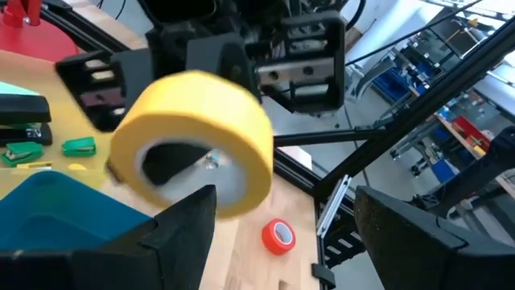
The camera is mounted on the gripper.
**Which ways, and how much each, should the gripper shift so its fingertips land on the blue tray located at x=58, y=216 (cm)? A rough figure will do.**
24cm left, 12cm down and 15cm forward in the gripper frame.

**How far must the jaws travel forward to reach the level of the black stapler (cm)? A rough figure will do.**
Roughly 19cm.

**To get my fingers lined up with the black stapler, which way and how far do I move sideways (cm)? A rough figure will do.**
28cm left, roughly.

